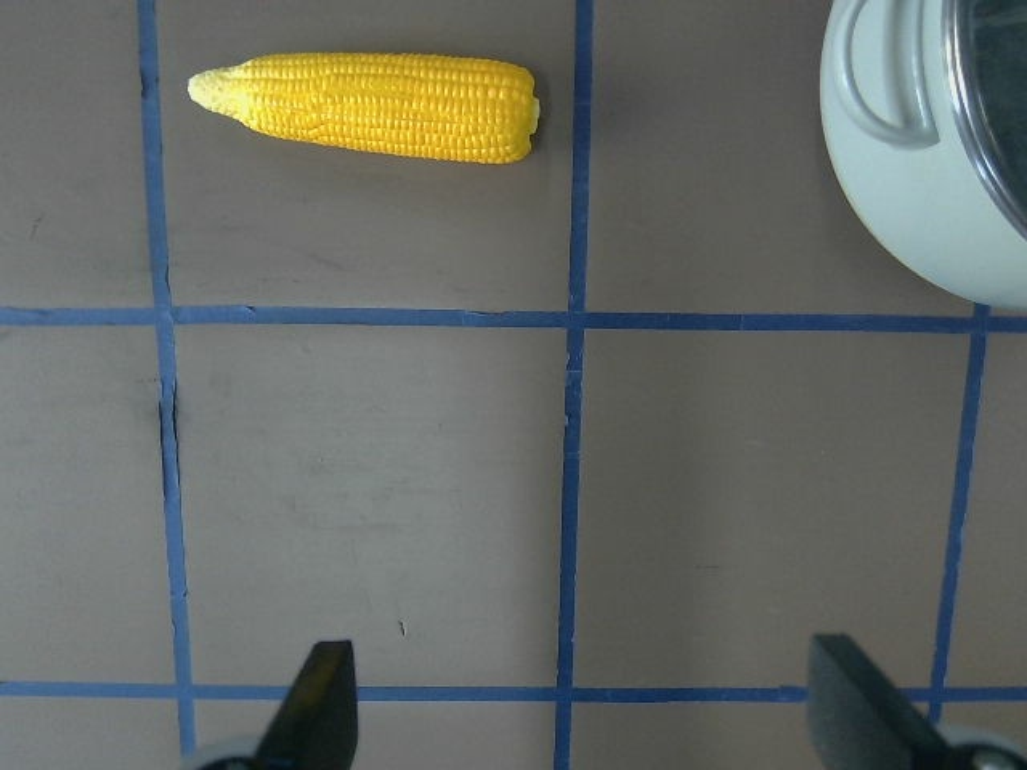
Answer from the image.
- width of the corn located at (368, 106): 4.9 centimeters.
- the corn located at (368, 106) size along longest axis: 18.5 centimeters.
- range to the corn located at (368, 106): 37.3 centimeters.
